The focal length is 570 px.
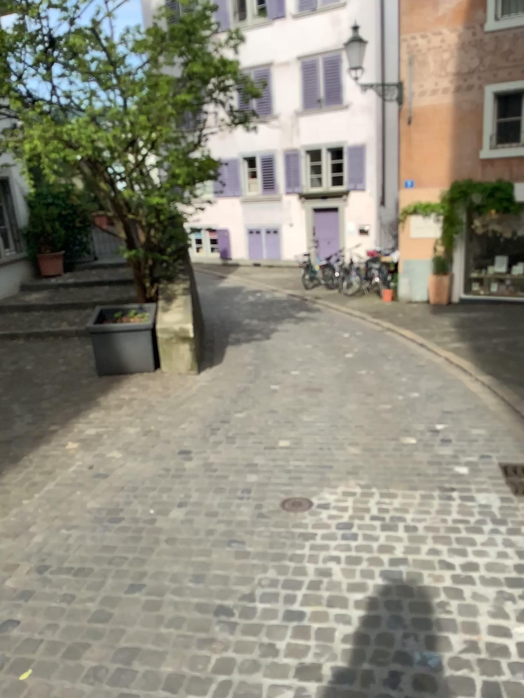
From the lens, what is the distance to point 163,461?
3945mm

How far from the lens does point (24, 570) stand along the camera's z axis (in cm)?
271

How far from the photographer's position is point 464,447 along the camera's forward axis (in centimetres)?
392

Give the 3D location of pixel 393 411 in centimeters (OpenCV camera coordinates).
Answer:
(110, 59, 477)

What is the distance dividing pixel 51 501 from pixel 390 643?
85.8 inches

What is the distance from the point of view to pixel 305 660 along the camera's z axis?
2.05 metres

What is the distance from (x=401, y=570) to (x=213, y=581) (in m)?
0.84

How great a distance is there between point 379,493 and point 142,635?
1.59m

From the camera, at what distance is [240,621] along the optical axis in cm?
227

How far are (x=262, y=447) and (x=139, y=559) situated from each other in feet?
5.02

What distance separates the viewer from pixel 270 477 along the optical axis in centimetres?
360

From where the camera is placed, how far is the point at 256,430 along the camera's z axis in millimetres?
4480

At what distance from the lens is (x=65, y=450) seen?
424 centimetres

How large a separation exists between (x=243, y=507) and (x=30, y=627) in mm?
1248

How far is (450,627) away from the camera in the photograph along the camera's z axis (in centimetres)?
216

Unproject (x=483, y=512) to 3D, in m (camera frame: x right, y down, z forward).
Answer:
(1.17, 0.90, 3.00)

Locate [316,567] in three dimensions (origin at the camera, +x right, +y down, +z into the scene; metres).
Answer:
(0.25, 1.03, 2.60)
